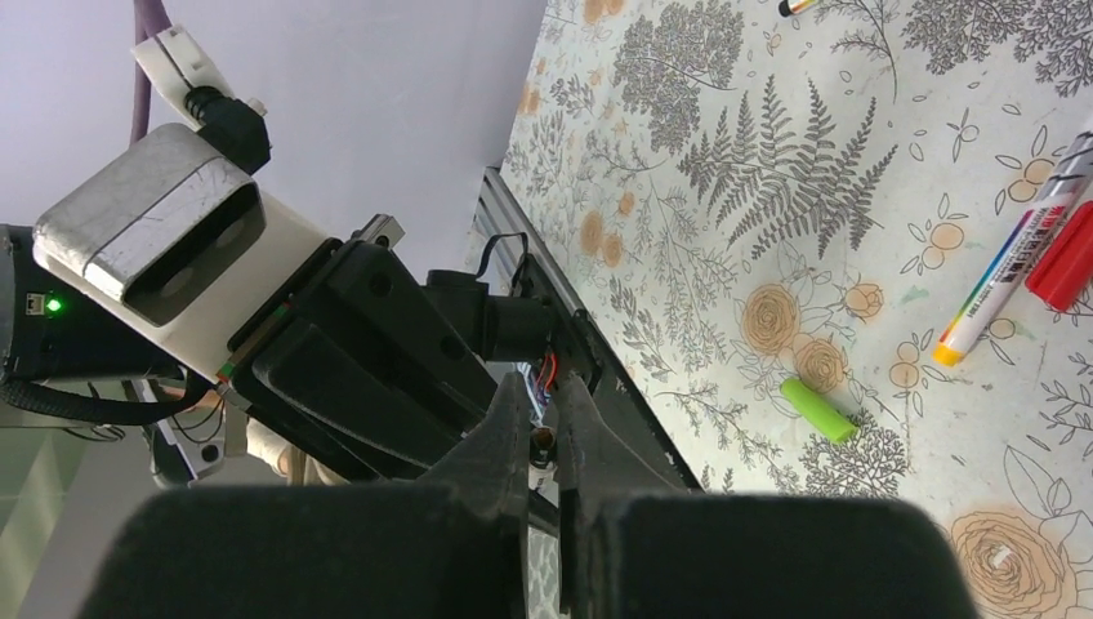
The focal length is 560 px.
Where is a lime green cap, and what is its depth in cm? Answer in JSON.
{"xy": [817, 412], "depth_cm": 27.1}
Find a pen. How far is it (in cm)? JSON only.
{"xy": [1067, 179], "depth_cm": 19.6}
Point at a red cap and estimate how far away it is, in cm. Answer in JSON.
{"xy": [1060, 276], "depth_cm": 18.9}
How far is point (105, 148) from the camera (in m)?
0.595
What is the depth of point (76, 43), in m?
0.539
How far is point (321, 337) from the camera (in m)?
0.170
